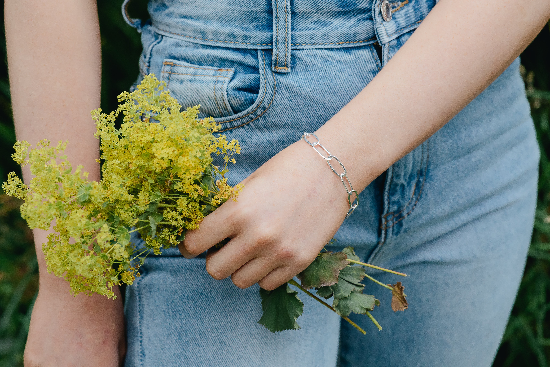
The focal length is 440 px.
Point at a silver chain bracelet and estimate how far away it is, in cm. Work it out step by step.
Position in the image: (341, 175)
Opposite edges: (304, 131), (356, 206)
Size in pixels = √((356 − 304)² + (206 − 131)²) = 91 px
Physical size ≈ 6.1 cm
Distance from the camera = focal length × physical size ÷ size in pixels = 440 × 6.1 ÷ 91 = 29.5 cm
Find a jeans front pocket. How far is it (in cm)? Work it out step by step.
Position in the image: (220, 83)
Opposite edges: (161, 69), (273, 96)
Size in pixels = √((273 − 161)² + (96 − 69)²) = 115 px
Physical size ≈ 8.4 cm
Distance from the camera = focal length × physical size ÷ size in pixels = 440 × 8.4 ÷ 115 = 32.1 cm
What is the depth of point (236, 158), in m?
0.34
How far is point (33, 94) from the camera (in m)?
0.32
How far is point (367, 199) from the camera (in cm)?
35.0
